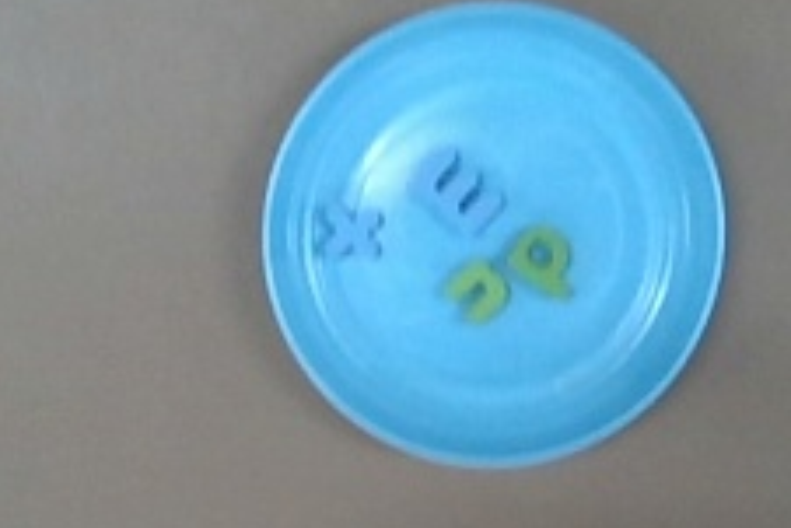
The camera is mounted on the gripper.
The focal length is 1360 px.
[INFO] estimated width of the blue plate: 20 cm
